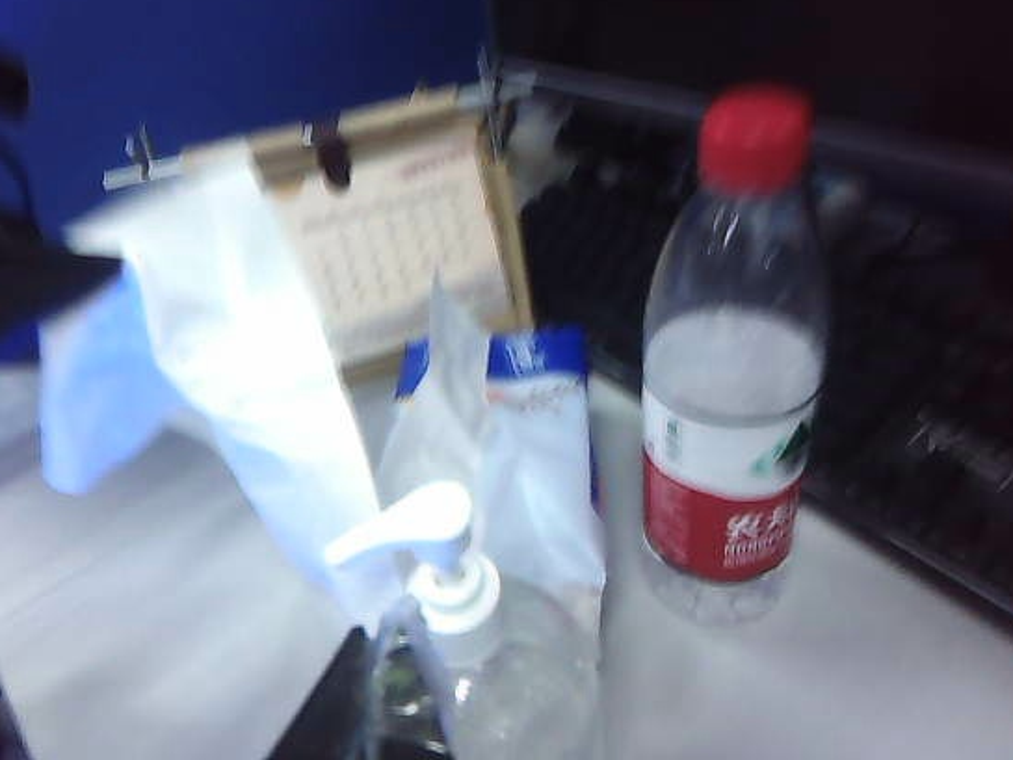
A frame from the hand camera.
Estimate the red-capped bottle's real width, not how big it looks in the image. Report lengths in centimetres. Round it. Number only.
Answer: 6
